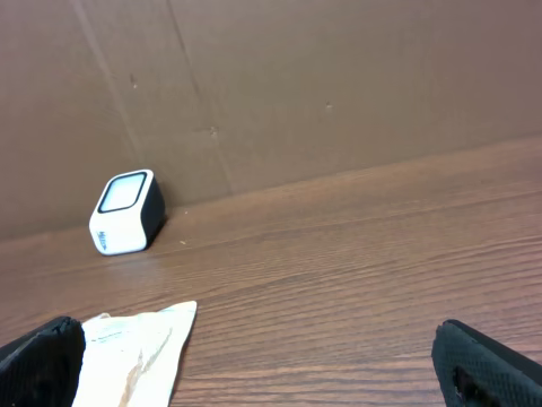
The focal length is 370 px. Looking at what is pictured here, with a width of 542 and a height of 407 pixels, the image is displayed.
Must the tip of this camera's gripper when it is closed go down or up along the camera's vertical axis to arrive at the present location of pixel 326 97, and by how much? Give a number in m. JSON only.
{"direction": "up", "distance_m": 0.198}

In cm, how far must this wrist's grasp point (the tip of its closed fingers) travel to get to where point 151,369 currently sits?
26.7

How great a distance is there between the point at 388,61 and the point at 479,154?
194 millimetres

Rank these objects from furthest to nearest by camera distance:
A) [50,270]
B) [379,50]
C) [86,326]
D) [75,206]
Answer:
1. [75,206]
2. [50,270]
3. [379,50]
4. [86,326]

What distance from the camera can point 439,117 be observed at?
56.5cm

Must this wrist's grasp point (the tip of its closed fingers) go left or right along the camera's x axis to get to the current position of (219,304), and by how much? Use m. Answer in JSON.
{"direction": "left", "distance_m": 0.053}

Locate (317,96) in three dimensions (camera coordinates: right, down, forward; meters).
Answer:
(0.072, -0.165, 0.568)

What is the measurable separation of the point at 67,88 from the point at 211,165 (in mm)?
272

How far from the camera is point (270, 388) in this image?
29.0 centimetres

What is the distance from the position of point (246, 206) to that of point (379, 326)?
325 millimetres

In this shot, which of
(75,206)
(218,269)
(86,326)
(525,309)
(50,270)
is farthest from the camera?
(75,206)

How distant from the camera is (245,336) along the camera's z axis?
1.133ft

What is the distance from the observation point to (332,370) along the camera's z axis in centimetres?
29.1

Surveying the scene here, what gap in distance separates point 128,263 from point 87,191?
0.811 ft

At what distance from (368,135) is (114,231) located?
0.420m

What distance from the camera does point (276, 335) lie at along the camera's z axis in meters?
0.338

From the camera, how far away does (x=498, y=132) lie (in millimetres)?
568

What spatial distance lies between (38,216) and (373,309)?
69.9 centimetres

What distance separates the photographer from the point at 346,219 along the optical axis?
0.485 m

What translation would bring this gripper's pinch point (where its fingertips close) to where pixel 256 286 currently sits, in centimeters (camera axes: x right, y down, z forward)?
(-1.3, 5.8, 31.3)

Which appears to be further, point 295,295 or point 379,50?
point 379,50

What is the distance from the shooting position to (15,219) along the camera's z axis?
74.7 centimetres

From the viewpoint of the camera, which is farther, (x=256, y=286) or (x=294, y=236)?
(x=294, y=236)

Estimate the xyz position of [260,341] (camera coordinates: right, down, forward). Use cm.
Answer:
(-1.0, 12.7, 33.5)

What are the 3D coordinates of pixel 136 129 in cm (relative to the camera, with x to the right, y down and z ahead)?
(-23.2, -12.7, 62.1)

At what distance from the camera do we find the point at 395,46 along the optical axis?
527 millimetres

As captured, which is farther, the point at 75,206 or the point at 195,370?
the point at 75,206
